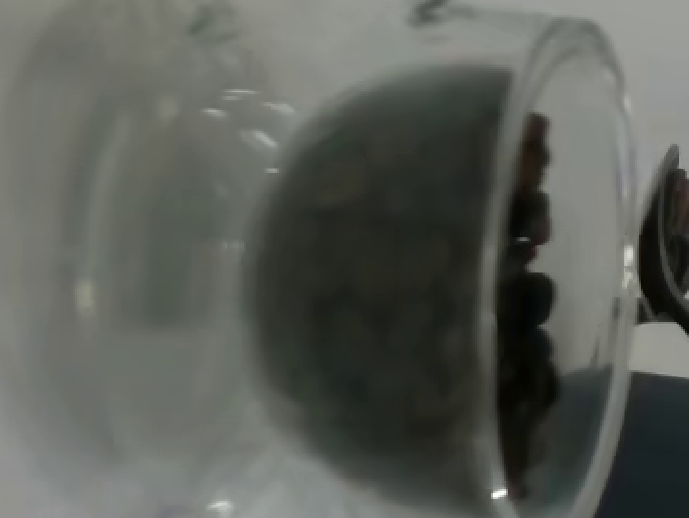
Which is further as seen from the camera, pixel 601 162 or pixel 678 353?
pixel 678 353

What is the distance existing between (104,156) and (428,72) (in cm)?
6.3

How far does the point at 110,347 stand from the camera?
218mm

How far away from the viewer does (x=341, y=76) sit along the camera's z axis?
11.53 inches

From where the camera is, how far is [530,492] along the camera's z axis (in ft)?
0.659

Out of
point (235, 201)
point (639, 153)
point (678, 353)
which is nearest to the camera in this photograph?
point (235, 201)

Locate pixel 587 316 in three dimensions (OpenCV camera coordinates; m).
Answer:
(0.048, 0.011, 0.231)

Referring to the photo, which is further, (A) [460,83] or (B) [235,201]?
(B) [235,201]

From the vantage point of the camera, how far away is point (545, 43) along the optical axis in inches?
7.01

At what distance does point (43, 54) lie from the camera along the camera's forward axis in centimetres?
20.2

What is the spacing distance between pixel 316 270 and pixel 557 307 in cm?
6.3

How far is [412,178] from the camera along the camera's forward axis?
0.173 m

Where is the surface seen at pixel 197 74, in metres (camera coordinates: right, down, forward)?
(-0.029, -0.037, 0.240)

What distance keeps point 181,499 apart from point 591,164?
4.18 inches

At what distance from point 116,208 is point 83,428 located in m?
0.040

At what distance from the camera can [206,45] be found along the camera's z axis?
9.55 inches

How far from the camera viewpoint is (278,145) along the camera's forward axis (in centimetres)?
26.7

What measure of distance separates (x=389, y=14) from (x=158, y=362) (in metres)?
0.130

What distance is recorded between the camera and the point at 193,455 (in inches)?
9.58

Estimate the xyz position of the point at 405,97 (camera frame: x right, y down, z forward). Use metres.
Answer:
(0.009, -0.025, 0.185)

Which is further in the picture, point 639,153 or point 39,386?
point 639,153

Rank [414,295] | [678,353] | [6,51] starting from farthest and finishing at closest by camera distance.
[678,353]
[6,51]
[414,295]
